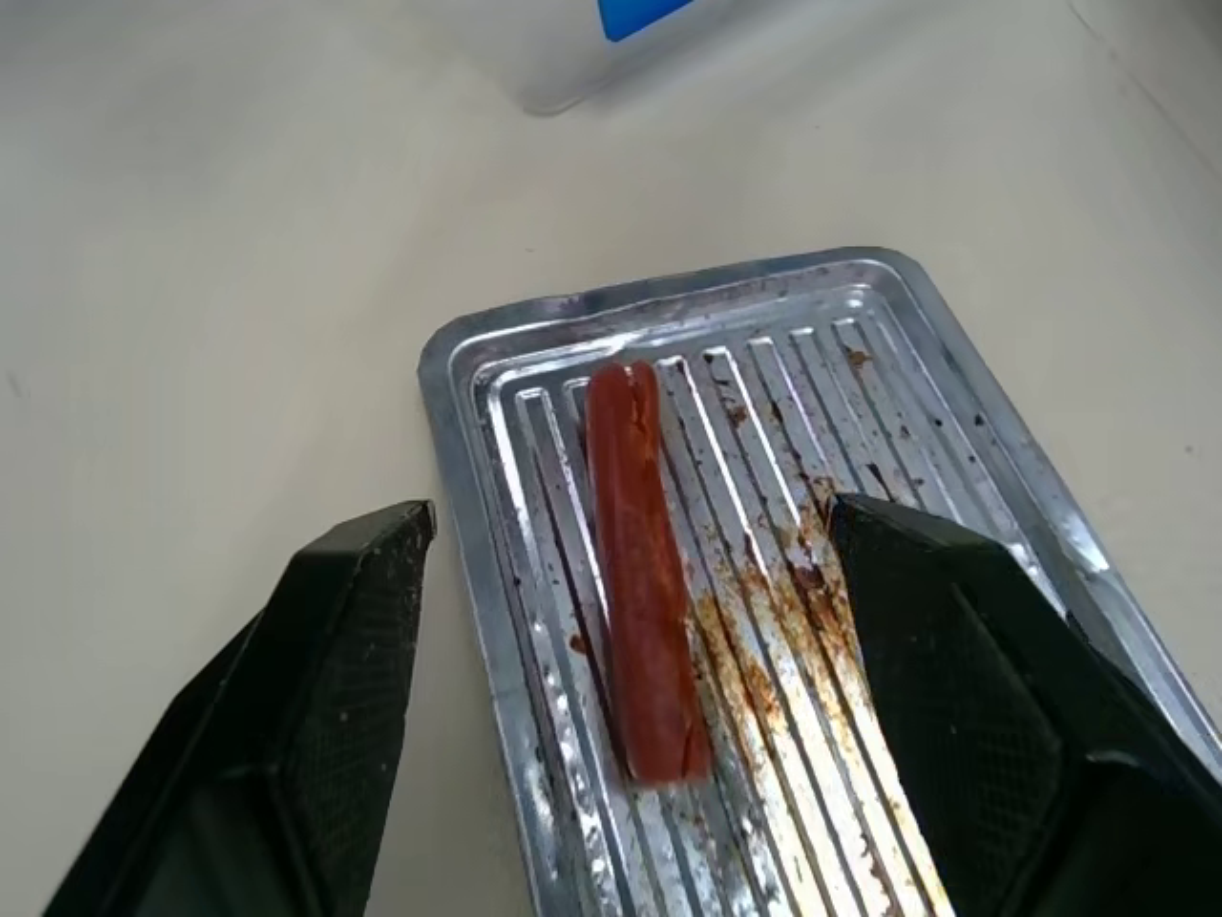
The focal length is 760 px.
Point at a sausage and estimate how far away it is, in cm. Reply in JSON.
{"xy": [655, 705], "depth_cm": 14.6}
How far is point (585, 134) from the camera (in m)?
0.23
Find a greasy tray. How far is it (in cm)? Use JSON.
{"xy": [821, 373], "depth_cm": 19.2}
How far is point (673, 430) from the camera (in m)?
0.18
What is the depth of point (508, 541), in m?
0.17
